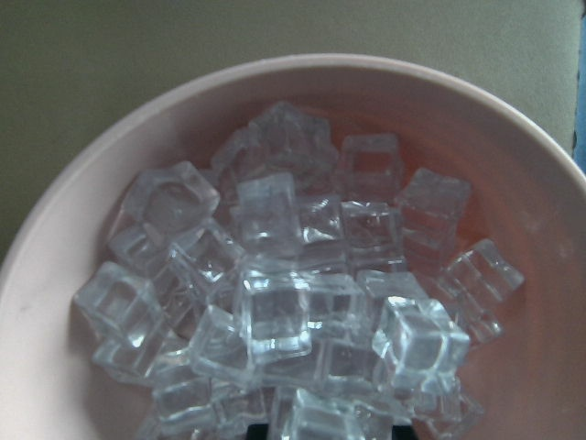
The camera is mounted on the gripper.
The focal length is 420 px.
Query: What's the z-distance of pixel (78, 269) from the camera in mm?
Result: ~149 mm.
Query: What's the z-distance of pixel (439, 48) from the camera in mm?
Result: ~215 mm.
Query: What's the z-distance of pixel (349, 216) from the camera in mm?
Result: ~167 mm.
